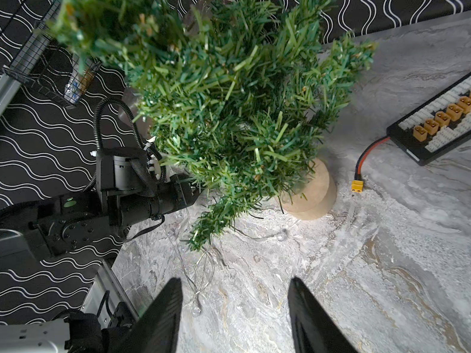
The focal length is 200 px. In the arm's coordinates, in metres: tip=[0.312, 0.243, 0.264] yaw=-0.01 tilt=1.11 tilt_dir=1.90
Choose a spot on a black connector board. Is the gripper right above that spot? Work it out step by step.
Black connector board: pixel (437, 123)
Where the gripper would land: (341, 301)
Error right in the picture ~ 0.170 m
Error up in the picture ~ 0.191 m
Picture right, in the arm's axes = (cos(yaw), sin(yaw)) = (cos(-0.01), sin(-0.01)) = (1.000, -0.010)
Picture up, in the arm's axes = (-sin(yaw), cos(yaw)) = (0.010, 1.000)
Move = error right * picture right + error up * picture up = 0.170 * (1.000, -0.010) + 0.191 * (0.010, 1.000) = (0.172, 0.189) m
New position = tip + move = (0.312, 0.243) + (0.172, 0.189) = (0.484, 0.432) m
Distance to move = sqrt(0.172**2 + 0.189**2) = 0.256 m
Lined up (within 0.02 m)? 0.256 >= 0.02, so no
